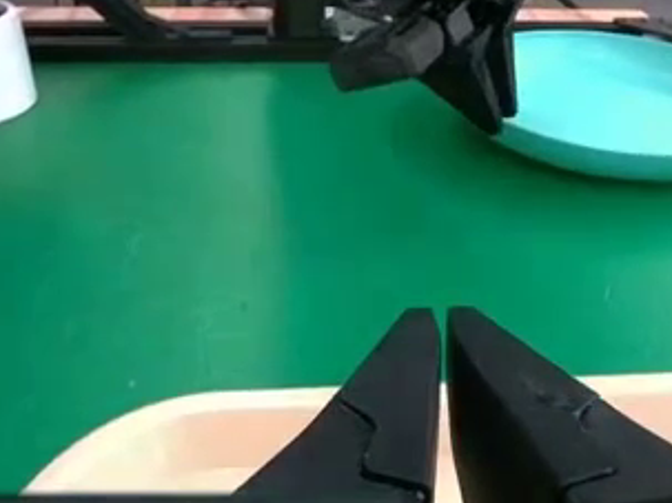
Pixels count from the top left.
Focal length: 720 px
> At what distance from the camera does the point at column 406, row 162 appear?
Around 0.476 metres.
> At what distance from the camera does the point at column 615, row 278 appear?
Around 0.369 metres.
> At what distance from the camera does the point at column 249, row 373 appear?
Around 0.318 metres.
